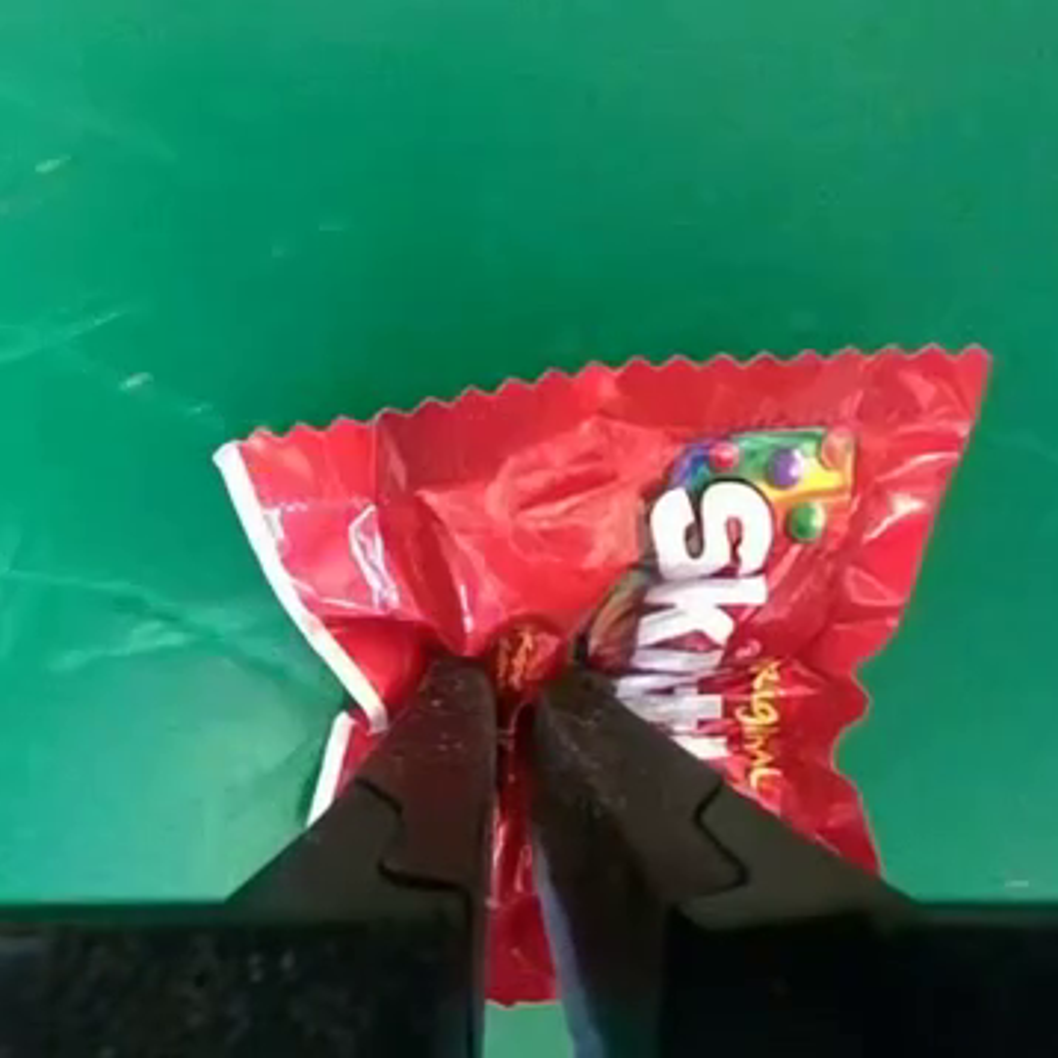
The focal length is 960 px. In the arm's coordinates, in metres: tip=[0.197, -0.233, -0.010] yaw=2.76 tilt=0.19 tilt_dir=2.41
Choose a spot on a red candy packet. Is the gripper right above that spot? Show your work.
Red candy packet: at (607, 571)
Going straight down, the gripper lands at: (510, 702)
Offset right in the image: about 0.005 m
Offset up in the image: about 0.022 m
Image right, in the arm's axes = (cos(yaw), sin(yaw)) = (cos(2.76), sin(2.76)) = (-0.928, 0.372)
Image up, in the arm's axes = (-sin(yaw), cos(yaw)) = (-0.372, -0.928)
Move = offset right * image right + offset up * image up = 0.005 * (-0.928, 0.372) + 0.022 * (-0.372, -0.928) = (-0.013, -0.019) m
Goal = tip + move = (0.197, -0.233) + (-0.013, -0.019) = (0.184, -0.252) m
Length of the move = sqrt((-0.013)^2 + (-0.019)^2) = 0.023 m
Lined up (within 0.02 m)? 0.023 >= 0.02, so no
